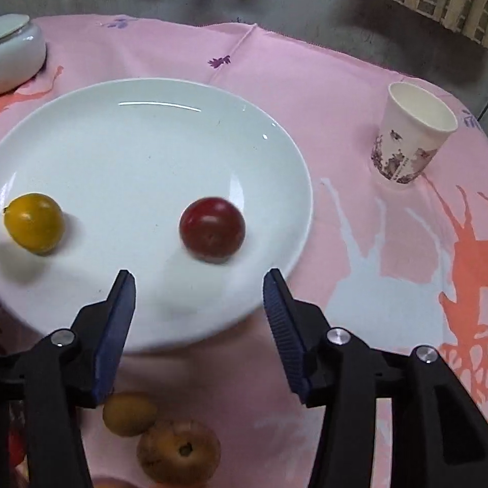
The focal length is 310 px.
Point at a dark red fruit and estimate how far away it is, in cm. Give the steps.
Location: (212, 225)
Endpoints: (189, 205), (235, 252)
Apparent span = √((235 - 189)² + (252 - 205)²) = 66 px
Real span ≈ 4.0 cm
Depth = focal length · real span / apparent span = 310 · 4.0 / 66 = 18.8 cm
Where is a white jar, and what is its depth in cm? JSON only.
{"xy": [3, 51], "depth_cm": 29.7}
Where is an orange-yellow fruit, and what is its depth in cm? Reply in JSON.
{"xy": [34, 218], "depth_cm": 17.7}
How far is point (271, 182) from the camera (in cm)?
23.8
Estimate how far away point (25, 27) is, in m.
0.319
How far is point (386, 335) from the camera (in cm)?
16.8
